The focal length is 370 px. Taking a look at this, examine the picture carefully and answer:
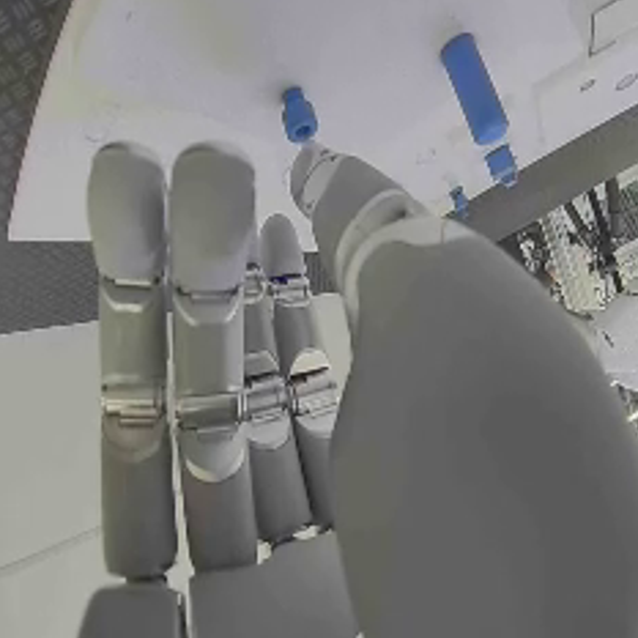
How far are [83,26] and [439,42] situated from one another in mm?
146

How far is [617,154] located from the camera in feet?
1.301

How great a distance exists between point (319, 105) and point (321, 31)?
4.2 cm

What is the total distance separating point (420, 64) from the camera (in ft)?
0.520

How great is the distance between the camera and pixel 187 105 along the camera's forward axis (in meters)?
0.136

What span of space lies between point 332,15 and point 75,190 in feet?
0.427

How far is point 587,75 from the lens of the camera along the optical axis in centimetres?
18.7

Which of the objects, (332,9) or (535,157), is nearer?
(332,9)

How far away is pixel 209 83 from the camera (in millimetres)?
131

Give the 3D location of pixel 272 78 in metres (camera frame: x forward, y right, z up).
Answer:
(0.140, -0.021, 0.079)

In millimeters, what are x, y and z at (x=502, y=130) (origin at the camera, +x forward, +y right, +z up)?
(131, 74, 63)

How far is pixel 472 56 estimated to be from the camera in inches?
5.30

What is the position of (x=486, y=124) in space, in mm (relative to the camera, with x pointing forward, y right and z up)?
(132, 67, 64)

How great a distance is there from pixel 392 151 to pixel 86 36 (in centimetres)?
18.5

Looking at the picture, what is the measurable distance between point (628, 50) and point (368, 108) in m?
0.186

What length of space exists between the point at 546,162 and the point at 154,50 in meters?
0.392

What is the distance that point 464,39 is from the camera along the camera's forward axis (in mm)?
137

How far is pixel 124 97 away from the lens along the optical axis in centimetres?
11.9

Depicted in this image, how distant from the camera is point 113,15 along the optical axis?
0.295ft
